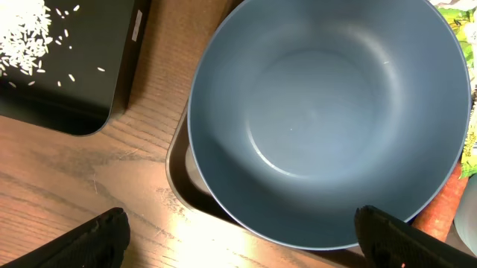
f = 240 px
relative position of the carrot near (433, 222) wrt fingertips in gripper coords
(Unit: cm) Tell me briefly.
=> It needs 17.4 cm to the right, 9.3 cm down and 8.9 cm forward.
